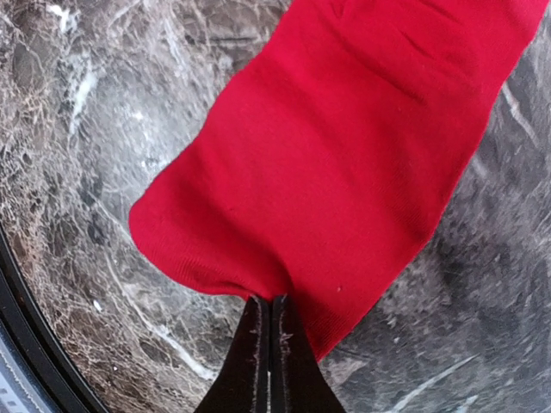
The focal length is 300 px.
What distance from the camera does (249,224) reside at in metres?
0.09

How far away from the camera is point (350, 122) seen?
3.31 inches

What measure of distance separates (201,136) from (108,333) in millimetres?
95

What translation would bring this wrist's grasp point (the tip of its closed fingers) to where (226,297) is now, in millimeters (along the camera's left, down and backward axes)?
(16, 3, -23)

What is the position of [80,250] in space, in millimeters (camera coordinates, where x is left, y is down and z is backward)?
(79, 18, -107)

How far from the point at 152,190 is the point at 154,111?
30mm

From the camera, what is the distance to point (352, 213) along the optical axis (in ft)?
0.28

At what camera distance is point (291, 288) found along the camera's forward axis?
0.09 metres

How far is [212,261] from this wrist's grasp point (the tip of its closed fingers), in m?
0.02

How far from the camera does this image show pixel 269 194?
0.294 ft

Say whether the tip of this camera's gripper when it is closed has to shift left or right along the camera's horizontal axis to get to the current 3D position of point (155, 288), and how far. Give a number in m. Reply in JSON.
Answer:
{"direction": "left", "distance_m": 0.044}

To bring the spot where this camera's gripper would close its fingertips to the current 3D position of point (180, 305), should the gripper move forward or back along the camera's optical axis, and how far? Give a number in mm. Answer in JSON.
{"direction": "forward", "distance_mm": 25}

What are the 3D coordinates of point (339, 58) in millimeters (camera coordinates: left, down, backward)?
(-23, -47, -84)

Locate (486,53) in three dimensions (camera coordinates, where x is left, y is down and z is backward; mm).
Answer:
(-81, -56, -77)

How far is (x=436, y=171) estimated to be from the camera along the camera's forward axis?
0.08 meters

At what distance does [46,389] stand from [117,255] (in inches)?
4.84

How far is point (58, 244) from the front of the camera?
10.8 cm

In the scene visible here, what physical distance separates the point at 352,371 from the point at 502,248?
8.0 cm

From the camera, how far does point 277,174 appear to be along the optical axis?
8.9 centimetres

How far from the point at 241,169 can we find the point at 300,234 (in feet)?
0.09

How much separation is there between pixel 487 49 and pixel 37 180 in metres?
0.19

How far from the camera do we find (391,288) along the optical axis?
99 mm
